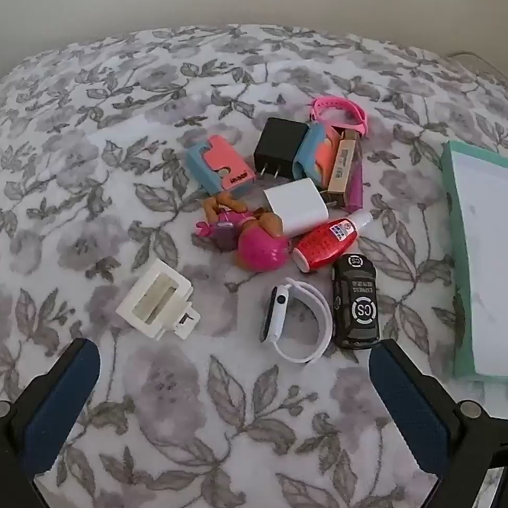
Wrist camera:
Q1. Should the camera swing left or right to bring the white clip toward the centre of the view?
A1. Left.

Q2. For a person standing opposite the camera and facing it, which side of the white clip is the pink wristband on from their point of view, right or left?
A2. Left.

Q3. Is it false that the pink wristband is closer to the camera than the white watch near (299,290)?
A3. Yes.

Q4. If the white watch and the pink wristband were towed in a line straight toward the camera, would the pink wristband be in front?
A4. No.

